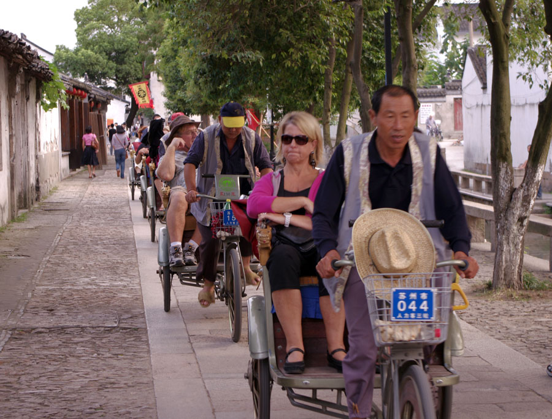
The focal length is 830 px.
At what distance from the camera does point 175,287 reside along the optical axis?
30.5 feet

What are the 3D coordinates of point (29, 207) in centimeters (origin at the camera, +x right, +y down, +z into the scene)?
(-524, -4, 1778)

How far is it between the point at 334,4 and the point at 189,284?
1125 cm

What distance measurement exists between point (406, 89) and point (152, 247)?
29.5 feet

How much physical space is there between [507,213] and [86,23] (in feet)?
202

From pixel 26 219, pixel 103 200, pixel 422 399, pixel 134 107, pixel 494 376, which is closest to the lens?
pixel 422 399

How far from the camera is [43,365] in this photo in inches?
233

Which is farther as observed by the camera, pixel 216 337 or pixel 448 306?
pixel 216 337

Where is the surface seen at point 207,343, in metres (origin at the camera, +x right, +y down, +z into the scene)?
(-0.54, 1.05, 6.57)

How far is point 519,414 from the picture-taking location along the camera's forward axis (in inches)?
187

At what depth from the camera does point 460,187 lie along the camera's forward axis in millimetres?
26125

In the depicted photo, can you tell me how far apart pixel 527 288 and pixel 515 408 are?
13.1 feet

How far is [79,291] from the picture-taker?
349 inches

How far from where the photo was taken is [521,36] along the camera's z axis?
13508 millimetres

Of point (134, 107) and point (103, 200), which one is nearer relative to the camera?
point (103, 200)

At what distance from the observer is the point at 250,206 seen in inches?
191

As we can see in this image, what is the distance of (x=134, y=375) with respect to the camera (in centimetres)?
568

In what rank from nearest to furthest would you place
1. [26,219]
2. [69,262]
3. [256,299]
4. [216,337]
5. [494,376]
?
[256,299], [494,376], [216,337], [69,262], [26,219]

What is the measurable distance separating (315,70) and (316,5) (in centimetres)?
354

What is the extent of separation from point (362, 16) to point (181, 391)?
1021 centimetres

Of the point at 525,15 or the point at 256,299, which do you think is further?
the point at 525,15

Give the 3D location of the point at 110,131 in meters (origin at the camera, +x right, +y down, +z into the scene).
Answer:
(-8.48, -3.98, 42.66)

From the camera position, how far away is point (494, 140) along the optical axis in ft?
28.8
